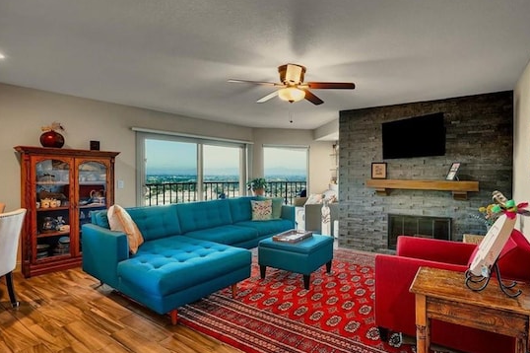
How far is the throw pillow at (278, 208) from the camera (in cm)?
510.5
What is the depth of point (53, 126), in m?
3.695
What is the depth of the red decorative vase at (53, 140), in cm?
362.7
